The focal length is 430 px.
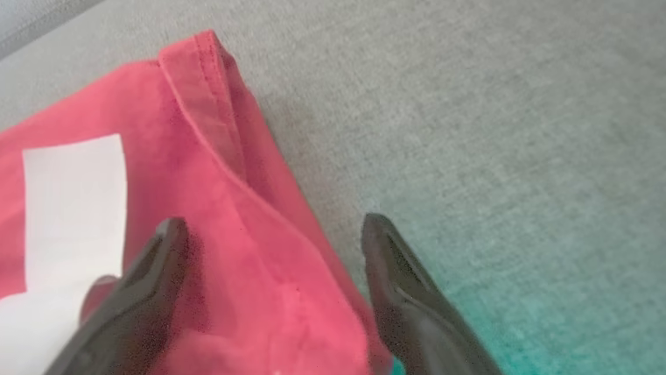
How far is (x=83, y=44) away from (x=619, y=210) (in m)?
0.251

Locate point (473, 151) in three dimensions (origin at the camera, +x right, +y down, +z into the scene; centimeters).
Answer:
(3.6, -0.9, 11.8)

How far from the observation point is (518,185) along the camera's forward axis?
0.110 m

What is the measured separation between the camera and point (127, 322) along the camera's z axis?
7.1 cm

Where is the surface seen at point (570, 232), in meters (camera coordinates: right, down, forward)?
(0.051, 0.010, 0.101)

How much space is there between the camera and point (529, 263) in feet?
0.324

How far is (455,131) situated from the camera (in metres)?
0.123

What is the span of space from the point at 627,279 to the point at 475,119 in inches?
2.04

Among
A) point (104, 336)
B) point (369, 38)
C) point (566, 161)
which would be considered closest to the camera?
point (104, 336)

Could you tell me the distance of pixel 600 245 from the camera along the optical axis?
0.099 meters

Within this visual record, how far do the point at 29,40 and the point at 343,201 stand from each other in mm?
483

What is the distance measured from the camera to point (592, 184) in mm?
107

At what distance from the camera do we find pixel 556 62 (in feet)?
0.426

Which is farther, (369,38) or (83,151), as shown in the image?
(369,38)

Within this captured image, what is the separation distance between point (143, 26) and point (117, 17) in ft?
0.117

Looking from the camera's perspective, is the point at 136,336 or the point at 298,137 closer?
the point at 136,336

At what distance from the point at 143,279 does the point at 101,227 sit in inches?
0.89

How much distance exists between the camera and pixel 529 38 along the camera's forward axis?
0.138 meters

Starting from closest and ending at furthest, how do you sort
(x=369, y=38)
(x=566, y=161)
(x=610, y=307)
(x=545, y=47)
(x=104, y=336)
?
1. (x=104, y=336)
2. (x=610, y=307)
3. (x=566, y=161)
4. (x=545, y=47)
5. (x=369, y=38)

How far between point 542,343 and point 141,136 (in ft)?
0.335

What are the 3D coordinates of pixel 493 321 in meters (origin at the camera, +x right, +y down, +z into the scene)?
(0.032, 0.027, 0.093)

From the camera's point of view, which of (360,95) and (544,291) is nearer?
(544,291)

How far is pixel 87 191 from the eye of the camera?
95 millimetres
